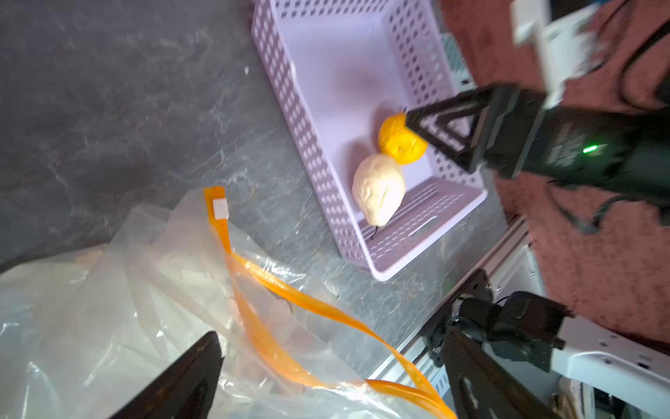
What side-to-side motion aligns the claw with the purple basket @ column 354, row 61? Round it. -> right by 3 cm
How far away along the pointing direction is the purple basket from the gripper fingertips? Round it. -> about 37 cm
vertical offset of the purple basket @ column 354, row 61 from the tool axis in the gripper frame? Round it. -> up by 11 cm
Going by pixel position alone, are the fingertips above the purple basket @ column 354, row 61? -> no
